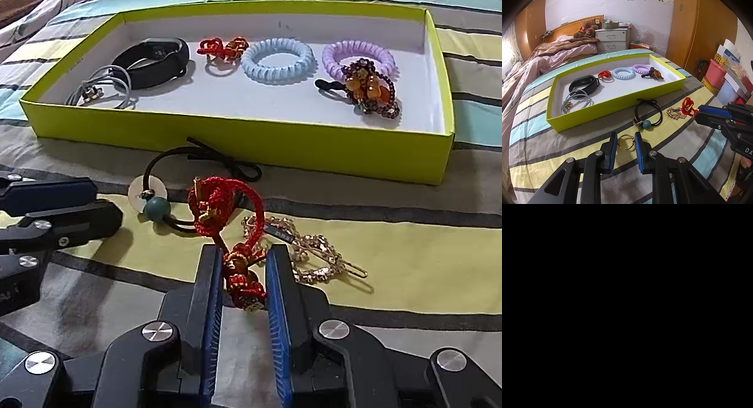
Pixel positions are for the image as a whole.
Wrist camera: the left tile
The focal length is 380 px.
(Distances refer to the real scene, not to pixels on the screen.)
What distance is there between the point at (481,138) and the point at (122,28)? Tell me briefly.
Around 32.0 centimeters, point to point.
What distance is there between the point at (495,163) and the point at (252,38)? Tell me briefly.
Around 21.8 centimeters, point to point.
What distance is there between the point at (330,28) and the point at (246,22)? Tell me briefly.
Around 7.2 centimeters, point to point.
